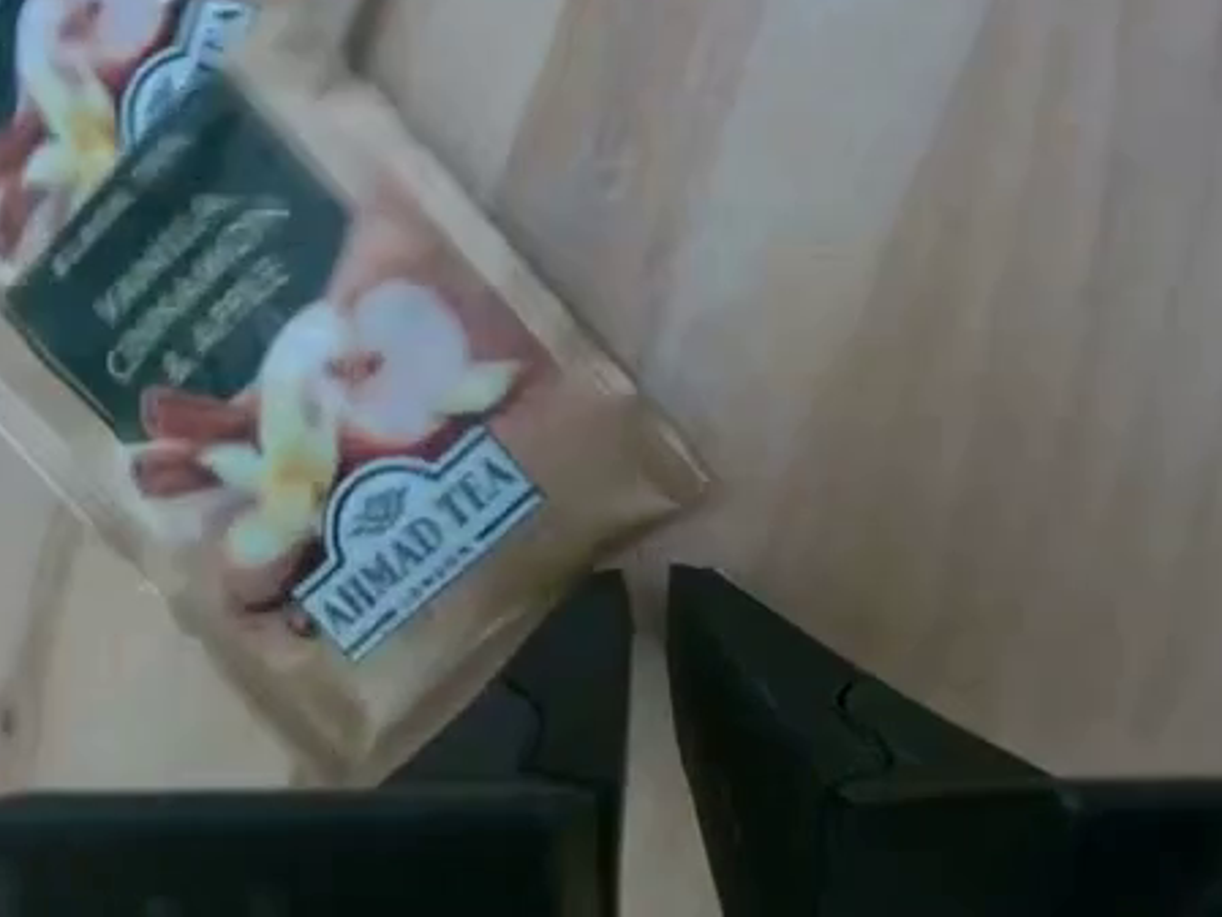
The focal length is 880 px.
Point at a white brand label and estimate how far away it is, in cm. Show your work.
Location: (420, 512)
Opposite edges: (357, 474), (450, 584)
Size in the image = sqrt((450 - 357)**2 + (584 - 474)**2) = 144 px
Actual size ~ 1.8 cm
Distance from the camera = focal length * actual size / size in the image = 880 * 1.8 / 144 = 11.0 cm
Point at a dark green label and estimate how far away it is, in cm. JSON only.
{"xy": [153, 303], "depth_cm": 11.5}
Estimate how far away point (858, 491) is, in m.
0.10
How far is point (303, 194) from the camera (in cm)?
11.0
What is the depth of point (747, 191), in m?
0.10
